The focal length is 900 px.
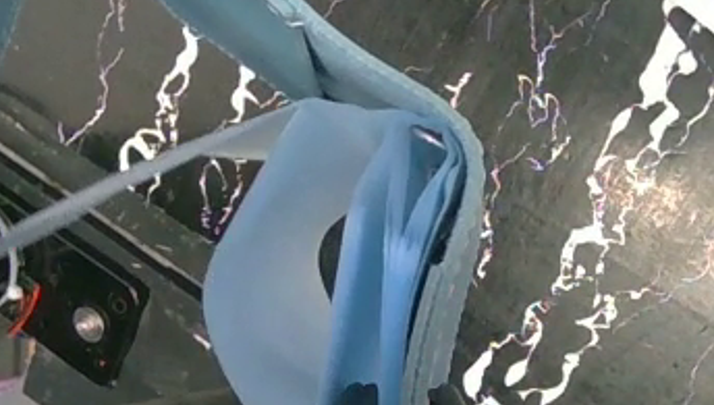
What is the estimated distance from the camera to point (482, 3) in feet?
1.211

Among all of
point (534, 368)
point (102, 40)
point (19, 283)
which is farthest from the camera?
point (19, 283)

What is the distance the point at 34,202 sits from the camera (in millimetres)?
495

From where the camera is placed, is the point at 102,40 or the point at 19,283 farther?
the point at 19,283

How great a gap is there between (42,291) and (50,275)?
0.52 inches

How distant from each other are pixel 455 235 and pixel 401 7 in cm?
28.7

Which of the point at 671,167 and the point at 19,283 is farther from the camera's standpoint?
the point at 19,283

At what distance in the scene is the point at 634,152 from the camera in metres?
0.354

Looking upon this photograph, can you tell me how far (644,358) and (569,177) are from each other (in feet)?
0.272

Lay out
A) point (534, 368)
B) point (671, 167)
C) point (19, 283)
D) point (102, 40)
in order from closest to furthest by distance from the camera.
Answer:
point (671, 167)
point (534, 368)
point (102, 40)
point (19, 283)

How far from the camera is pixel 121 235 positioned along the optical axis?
0.481m

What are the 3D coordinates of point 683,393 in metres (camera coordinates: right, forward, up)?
(0.138, 0.365, -0.080)

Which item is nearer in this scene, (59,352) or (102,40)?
(102,40)

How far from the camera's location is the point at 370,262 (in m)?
0.116

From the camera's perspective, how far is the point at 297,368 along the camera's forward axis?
12.7 centimetres

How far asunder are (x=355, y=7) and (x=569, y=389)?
0.622 feet

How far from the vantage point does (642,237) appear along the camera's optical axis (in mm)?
360

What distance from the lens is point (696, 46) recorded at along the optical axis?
0.336m

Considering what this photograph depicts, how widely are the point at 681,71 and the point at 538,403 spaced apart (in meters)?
0.156

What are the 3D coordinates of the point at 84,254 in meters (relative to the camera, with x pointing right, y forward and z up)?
(-0.144, 0.487, -0.028)

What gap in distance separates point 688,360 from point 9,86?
366 millimetres

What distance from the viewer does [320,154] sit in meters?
0.121

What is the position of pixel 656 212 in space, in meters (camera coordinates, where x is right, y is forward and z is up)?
(0.121, 0.355, -0.004)
